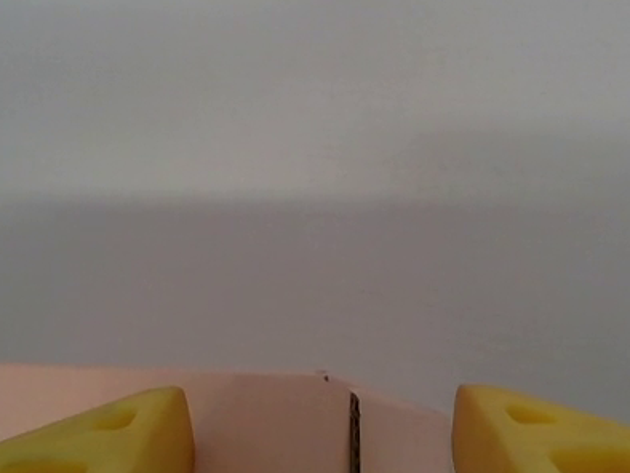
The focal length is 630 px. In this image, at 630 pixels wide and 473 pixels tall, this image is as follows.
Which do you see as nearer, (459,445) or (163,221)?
(459,445)

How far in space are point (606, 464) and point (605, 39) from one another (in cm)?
17.0

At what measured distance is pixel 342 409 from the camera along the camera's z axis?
9.1 cm

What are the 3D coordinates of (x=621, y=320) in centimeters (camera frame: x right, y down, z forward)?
(8.7, 2.4, 17.9)

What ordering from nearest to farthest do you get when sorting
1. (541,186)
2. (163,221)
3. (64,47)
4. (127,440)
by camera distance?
(127,440) → (541,186) → (163,221) → (64,47)

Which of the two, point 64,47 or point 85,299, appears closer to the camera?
point 85,299

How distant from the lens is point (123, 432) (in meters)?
0.079

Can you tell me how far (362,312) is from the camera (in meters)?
0.203

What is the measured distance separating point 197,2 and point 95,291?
128 mm

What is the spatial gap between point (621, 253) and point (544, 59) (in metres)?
0.070

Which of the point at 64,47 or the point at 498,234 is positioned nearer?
the point at 498,234

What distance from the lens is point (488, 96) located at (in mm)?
209

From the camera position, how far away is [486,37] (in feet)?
0.706

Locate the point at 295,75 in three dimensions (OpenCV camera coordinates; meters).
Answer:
(-0.008, -0.062, 0.236)

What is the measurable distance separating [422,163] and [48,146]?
0.527 feet

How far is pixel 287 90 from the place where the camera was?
235 millimetres

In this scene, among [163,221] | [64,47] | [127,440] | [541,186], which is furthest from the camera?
[64,47]

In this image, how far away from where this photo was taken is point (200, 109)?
0.803 feet

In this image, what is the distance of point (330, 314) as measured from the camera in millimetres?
206

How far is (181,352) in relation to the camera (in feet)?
0.718

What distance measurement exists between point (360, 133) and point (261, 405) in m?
0.144

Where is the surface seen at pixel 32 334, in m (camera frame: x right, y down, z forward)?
(-0.107, 0.037, 0.240)
